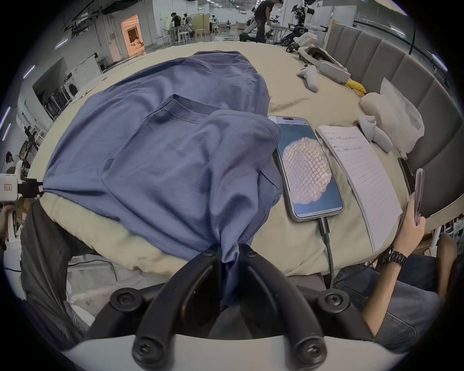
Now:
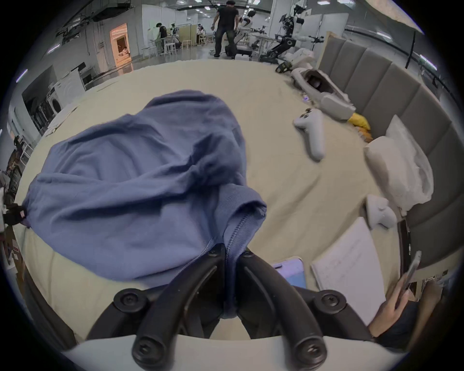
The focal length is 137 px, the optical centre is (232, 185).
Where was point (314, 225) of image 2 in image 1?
[313, 113]
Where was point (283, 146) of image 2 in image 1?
[288, 81]
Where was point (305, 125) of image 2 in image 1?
[303, 73]
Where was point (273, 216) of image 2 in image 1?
[283, 101]
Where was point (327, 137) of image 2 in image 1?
[323, 85]
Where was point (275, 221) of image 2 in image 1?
[284, 103]
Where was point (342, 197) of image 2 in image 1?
[335, 111]
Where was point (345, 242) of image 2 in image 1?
[342, 132]
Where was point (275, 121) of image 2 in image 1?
[282, 71]
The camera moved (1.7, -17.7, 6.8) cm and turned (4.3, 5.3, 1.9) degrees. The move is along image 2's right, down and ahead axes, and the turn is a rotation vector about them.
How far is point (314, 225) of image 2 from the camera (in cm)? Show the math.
In image 1: (313, 113)
Lens distortion: too large to triangulate
Depth: about 15.9 cm
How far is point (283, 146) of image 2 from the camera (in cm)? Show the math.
In image 1: (288, 81)
Lens distortion: too large to triangulate
Depth: about 21.9 cm
